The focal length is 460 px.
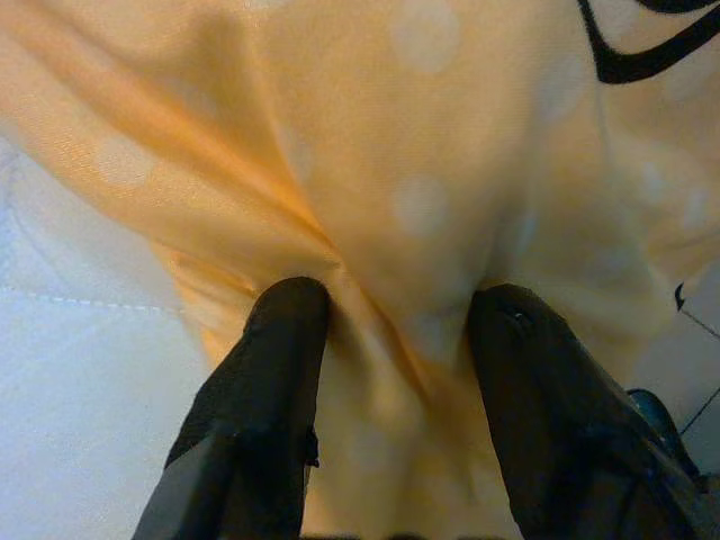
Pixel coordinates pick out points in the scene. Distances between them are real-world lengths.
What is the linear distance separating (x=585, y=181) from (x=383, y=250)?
0.043m

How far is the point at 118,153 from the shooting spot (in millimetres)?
82

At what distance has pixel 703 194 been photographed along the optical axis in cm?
10.6

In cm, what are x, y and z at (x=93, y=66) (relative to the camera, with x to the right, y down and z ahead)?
(-4.3, -3.3, 7.4)

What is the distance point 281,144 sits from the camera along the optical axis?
2.90 inches

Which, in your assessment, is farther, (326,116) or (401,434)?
(401,434)

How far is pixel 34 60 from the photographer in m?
0.075

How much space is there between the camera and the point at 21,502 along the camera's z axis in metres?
0.103

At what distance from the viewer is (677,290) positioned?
119mm

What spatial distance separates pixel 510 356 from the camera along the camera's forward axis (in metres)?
0.075

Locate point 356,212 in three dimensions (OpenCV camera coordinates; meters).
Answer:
(-0.001, -0.010, 0.077)

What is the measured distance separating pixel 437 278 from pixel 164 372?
0.067 meters

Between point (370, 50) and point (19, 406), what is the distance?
109mm

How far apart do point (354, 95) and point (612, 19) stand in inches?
1.82

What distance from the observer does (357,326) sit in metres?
0.092

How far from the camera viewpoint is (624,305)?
11.3cm

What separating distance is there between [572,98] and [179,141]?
0.068 meters

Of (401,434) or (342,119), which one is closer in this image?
(342,119)

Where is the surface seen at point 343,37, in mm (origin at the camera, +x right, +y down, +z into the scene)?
(-3, -33, 64)
